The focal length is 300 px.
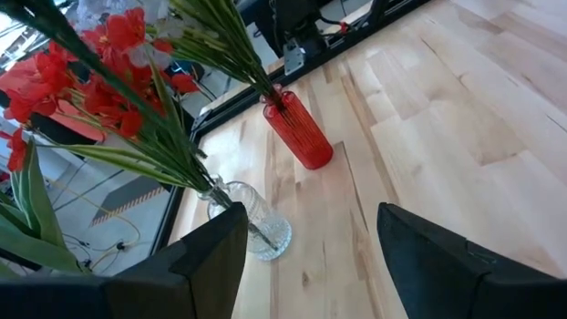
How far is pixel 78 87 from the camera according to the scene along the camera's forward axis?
0.736 feet

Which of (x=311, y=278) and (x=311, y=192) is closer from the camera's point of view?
(x=311, y=278)

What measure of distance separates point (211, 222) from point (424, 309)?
63mm

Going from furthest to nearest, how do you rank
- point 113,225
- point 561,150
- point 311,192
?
1. point 113,225
2. point 311,192
3. point 561,150

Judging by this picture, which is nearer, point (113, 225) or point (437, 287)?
point (437, 287)

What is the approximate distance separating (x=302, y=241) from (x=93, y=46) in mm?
288

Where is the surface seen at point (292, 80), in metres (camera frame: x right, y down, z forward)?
(0.020, -0.182, 0.687)

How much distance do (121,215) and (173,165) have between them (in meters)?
3.157

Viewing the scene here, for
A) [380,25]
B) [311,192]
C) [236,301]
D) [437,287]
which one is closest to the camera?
[437,287]

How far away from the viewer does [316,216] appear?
38.0 cm

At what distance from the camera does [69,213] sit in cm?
392.0

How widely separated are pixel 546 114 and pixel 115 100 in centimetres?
40.2

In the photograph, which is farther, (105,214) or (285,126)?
(105,214)

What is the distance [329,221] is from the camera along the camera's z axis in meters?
0.364

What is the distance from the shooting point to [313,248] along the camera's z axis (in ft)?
1.152

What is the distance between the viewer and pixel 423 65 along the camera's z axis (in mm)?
461

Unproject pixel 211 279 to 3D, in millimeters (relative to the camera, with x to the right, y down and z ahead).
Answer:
(-17, 29, 70)

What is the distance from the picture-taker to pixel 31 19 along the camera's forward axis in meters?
0.144

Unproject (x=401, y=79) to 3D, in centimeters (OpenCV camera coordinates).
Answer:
(18.8, -12.7, 46.8)

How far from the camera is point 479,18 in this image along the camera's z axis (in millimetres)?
459

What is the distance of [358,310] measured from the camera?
0.901 feet

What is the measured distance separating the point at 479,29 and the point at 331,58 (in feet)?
0.943

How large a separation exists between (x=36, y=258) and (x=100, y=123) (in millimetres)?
102
